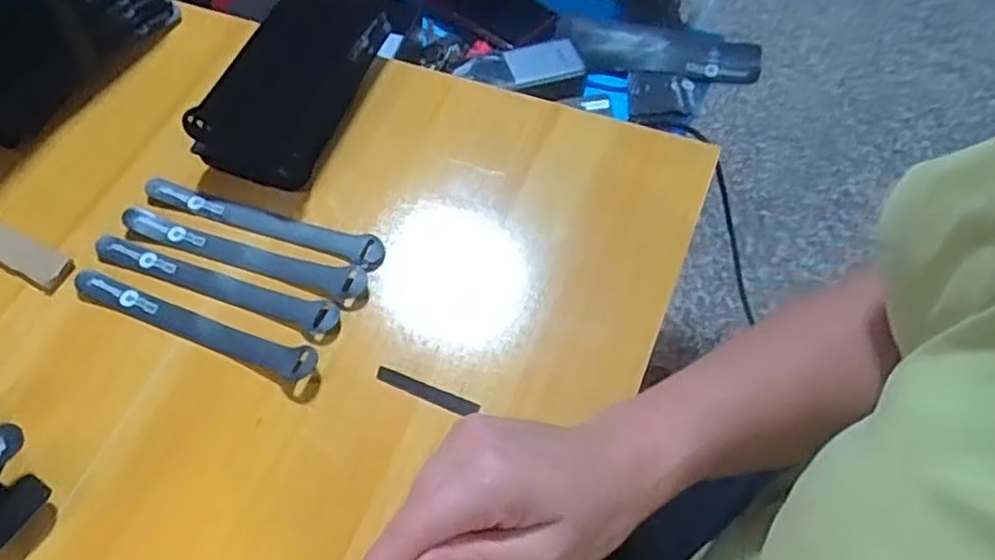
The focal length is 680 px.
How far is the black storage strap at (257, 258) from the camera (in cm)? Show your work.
Edges: (124, 213), (368, 294)
True span ≈ 18.8 cm
Span in pixels = √((368 - 124)² + (294 - 213)²) = 257 px
Depth = focal length · true span / span in pixels = 680 · 18.8 / 257 = 49.7 cm
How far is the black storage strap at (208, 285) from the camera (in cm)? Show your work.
Edges: (95, 250), (340, 326)
True span ≈ 18.5 cm
Span in pixels = √((340 - 95)² + (326 - 250)²) = 257 px
Depth = focal length · true span / span in pixels = 680 · 18.5 / 257 = 48.9 cm
